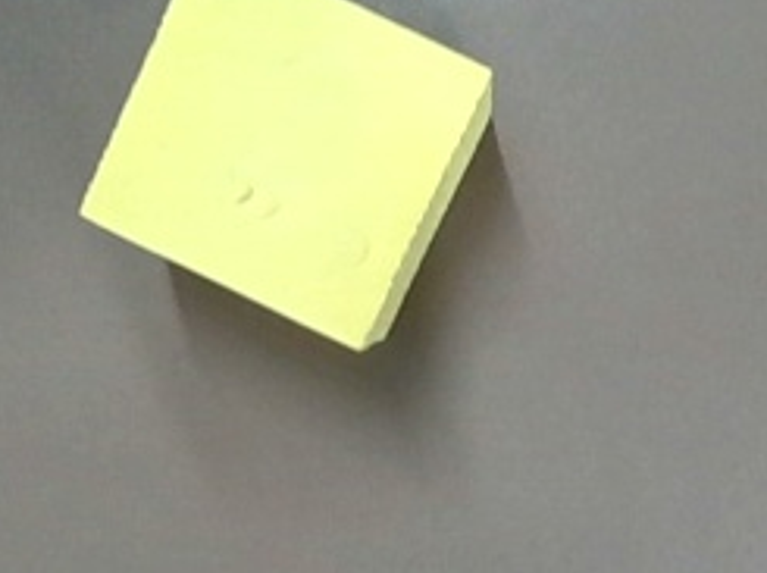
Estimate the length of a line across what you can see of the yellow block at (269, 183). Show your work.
Real span ≈ 6.1 cm
Opposite edges: (221, 285), (356, 3)
Apparent span = √((356 - 221)² + (285 - 3)²) = 313 px
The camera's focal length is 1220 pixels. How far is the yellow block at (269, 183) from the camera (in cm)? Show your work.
Depth = focal length · real span / apparent span = 1220 · 6.1 / 313 = 23.8 cm
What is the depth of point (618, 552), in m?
0.307
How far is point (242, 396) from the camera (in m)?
0.304
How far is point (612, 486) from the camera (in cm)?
30.5
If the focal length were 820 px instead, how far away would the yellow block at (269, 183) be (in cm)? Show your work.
Depth = focal length · real span / apparent span = 820 · 6.1 / 313 = 16.0 cm
